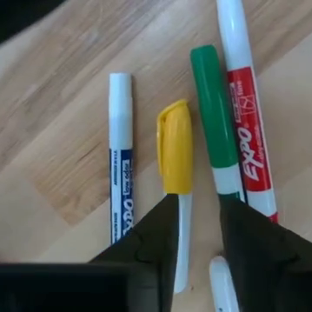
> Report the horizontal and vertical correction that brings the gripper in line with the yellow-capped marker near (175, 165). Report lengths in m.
Left: 0.010 metres; up: 0.014 metres.
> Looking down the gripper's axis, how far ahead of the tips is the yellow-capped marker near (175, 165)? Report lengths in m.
0.009 metres.
